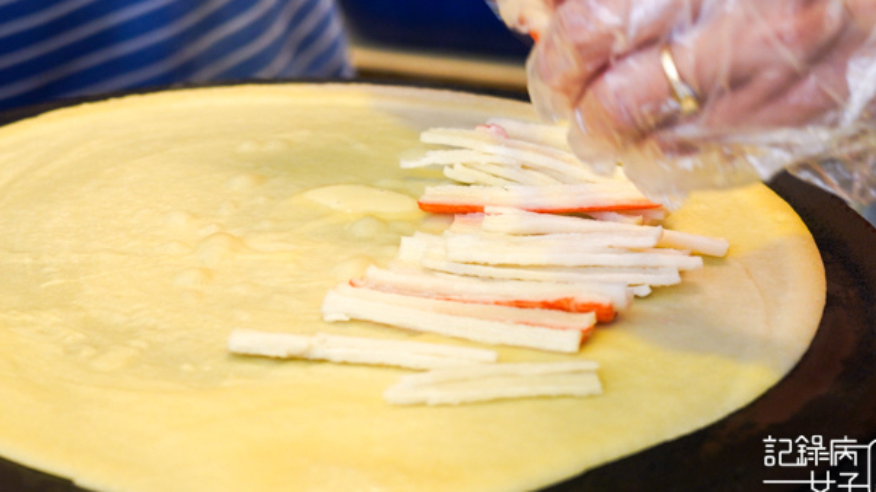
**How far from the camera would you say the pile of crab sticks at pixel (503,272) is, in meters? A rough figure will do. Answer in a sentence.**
Measured from the camera, the pile of crab sticks at pixel (503,272) is 0.56 m away.

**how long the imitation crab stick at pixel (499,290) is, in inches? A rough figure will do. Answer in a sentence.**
The estimate for the length of the imitation crab stick at pixel (499,290) is 3 in.

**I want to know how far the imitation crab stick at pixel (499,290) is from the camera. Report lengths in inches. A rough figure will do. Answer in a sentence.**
Along the camera's viewing axis, the imitation crab stick at pixel (499,290) is 22 in out.

